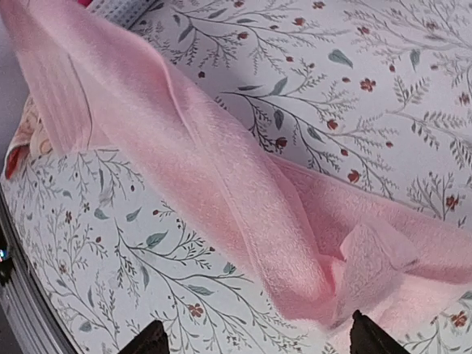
> lateral delta fingertips to the pink towel at <331, 249>
(in mm)
62 right
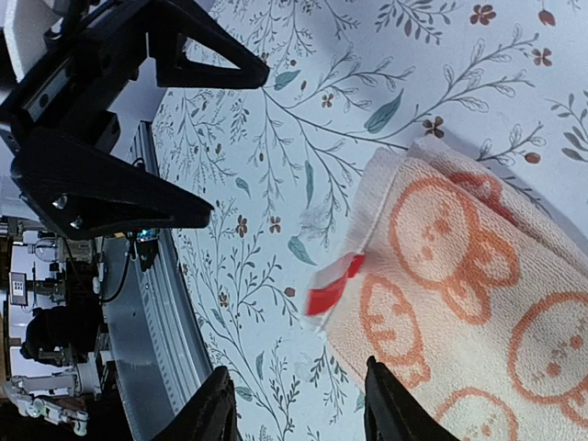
> lateral delta fingertips to the towel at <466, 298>
(in mm)
76 right
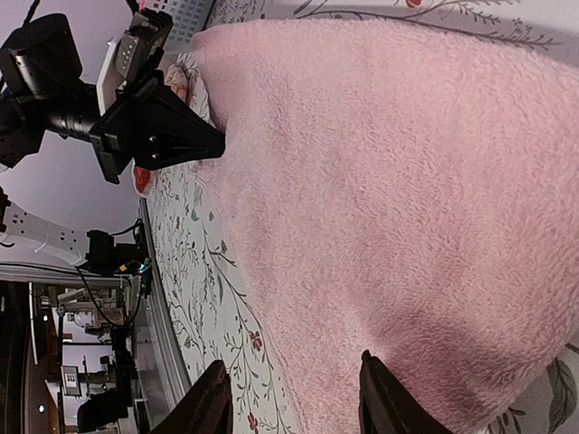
> lateral delta fingertips to the pink towel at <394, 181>
(in mm)
40 right
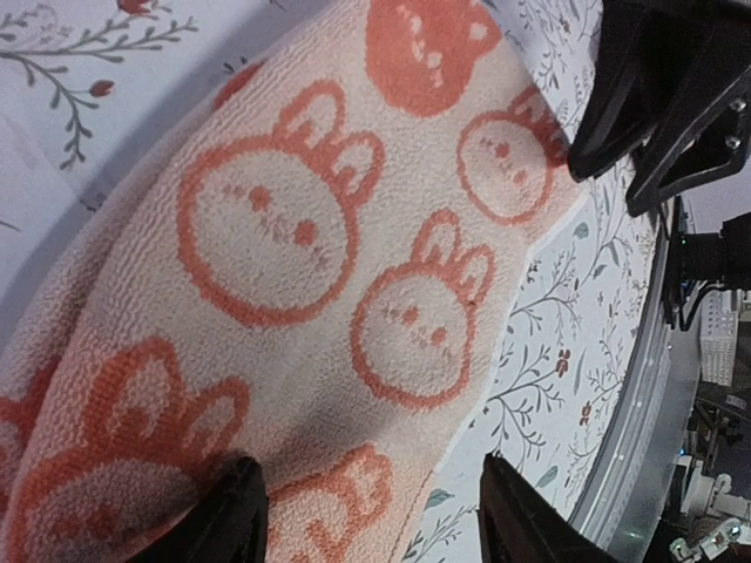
> lateral delta fingertips to the towel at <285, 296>
(in mm)
22 left
